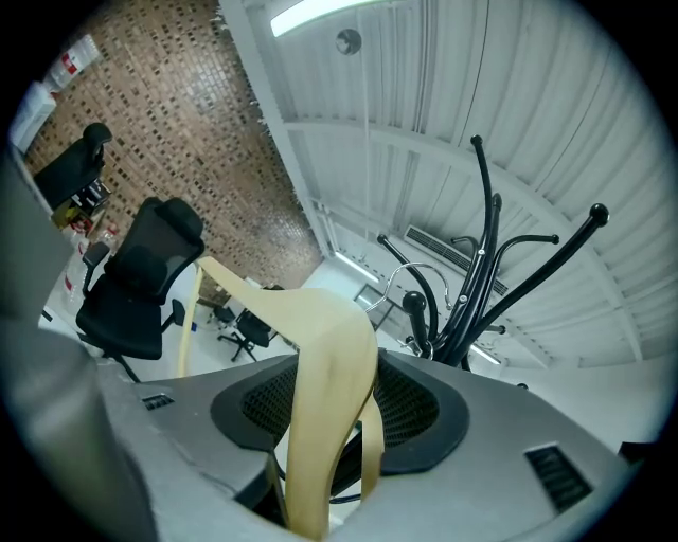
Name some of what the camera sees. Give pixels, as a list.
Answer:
- hanger (319, 350)
- black coat stand (482, 276)

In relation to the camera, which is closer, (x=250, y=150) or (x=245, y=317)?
(x=250, y=150)

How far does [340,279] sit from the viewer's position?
6.398 meters

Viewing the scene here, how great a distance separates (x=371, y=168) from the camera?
2413 mm

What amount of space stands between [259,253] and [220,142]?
2462 mm

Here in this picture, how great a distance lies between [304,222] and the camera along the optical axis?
441.0 centimetres

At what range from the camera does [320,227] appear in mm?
5023

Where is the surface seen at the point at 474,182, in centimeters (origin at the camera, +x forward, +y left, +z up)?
(147.1, -168.6, 108.1)

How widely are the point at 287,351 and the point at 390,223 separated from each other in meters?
4.671

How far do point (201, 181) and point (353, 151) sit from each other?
2438 mm

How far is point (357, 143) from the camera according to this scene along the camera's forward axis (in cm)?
215.5

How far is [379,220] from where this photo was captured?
3.371 meters

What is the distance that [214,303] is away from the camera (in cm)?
322.3

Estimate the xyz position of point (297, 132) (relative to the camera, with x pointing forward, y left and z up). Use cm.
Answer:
(253.8, 77.0, 269.8)

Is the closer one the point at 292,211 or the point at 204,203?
the point at 204,203

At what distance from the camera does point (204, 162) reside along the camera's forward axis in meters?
1.665

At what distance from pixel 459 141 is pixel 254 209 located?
3413 millimetres
